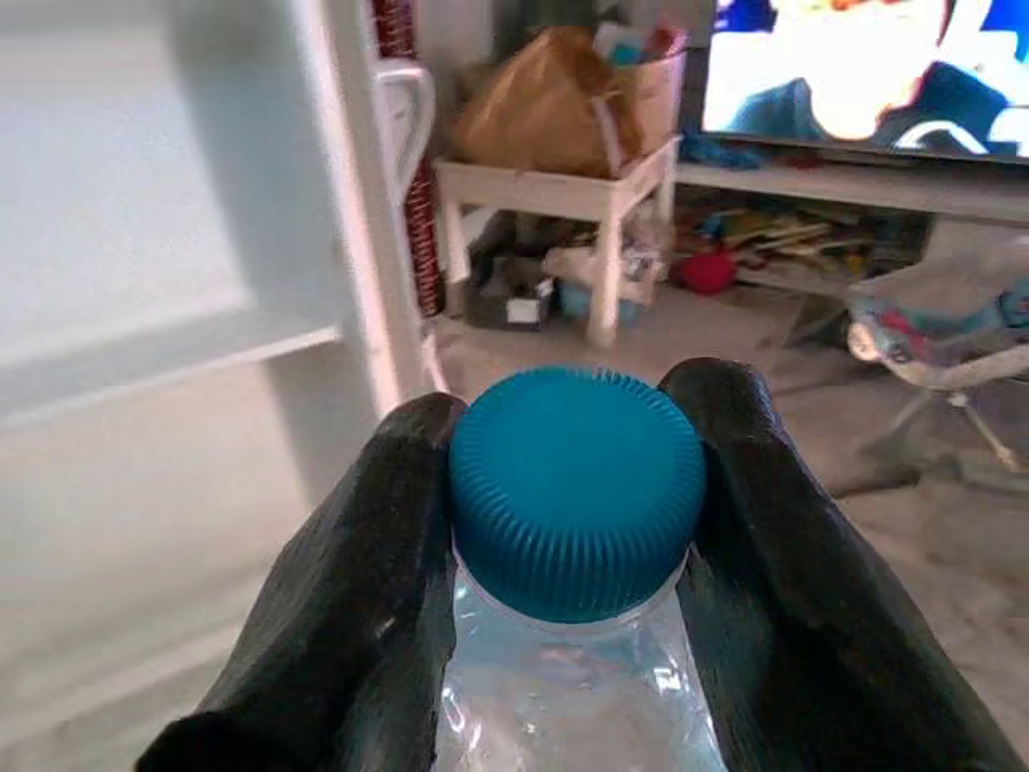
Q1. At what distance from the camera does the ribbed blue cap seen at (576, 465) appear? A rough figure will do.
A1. The camera is 7 cm from the ribbed blue cap seen at (576, 465).

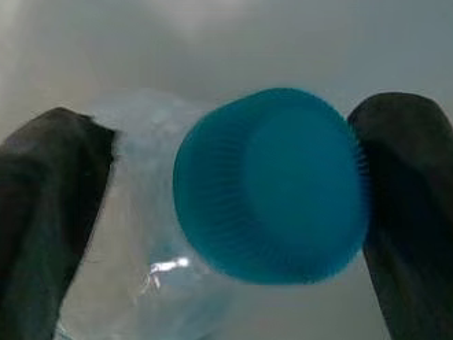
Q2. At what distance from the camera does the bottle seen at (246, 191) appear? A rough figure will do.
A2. The camera is 8 cm from the bottle seen at (246, 191).

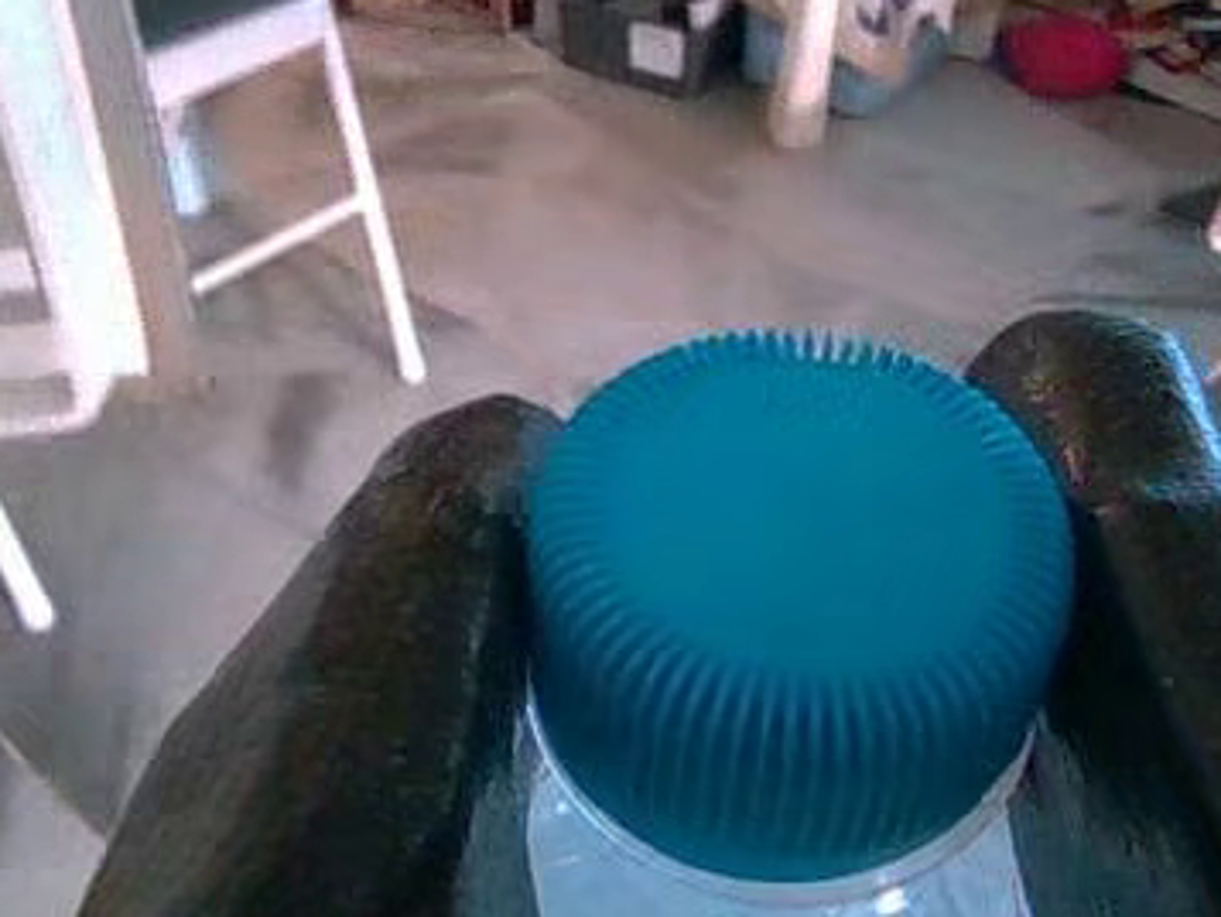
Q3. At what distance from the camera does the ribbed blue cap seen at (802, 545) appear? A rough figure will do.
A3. The camera is 7 cm from the ribbed blue cap seen at (802, 545).

